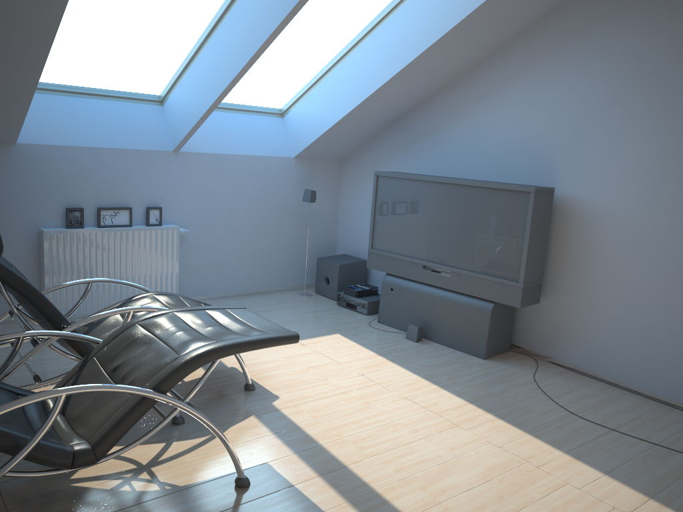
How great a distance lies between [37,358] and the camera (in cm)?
427

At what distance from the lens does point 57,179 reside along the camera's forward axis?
5051 millimetres

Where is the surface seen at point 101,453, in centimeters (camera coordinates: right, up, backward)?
(-99, -82, -244)

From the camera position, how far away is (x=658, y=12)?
4.11m

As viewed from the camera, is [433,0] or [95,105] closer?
[433,0]

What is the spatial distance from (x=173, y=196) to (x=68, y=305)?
138 centimetres

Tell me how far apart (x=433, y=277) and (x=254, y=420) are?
91.0 inches

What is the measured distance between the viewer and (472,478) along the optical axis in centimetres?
308

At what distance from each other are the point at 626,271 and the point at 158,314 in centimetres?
334

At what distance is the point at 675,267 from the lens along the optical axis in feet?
13.5

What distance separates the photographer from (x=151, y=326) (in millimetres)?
3043

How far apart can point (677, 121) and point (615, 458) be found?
2308 mm

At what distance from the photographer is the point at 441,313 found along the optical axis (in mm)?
5179

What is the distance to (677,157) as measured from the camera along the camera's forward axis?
4.07 metres

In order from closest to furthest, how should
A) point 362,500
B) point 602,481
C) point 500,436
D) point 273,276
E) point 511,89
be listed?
1. point 362,500
2. point 602,481
3. point 500,436
4. point 511,89
5. point 273,276

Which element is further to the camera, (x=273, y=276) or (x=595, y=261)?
(x=273, y=276)

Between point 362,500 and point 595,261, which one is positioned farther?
point 595,261

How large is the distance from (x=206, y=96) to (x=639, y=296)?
3.78 meters

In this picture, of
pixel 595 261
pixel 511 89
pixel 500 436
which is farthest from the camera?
pixel 511 89

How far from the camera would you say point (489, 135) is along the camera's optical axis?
17.3 ft

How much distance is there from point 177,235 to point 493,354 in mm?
3112

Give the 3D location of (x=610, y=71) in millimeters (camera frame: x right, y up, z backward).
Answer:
(2001, 1371, -4398)

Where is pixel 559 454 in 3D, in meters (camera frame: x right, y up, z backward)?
(1.25, -1.14, -3.39)
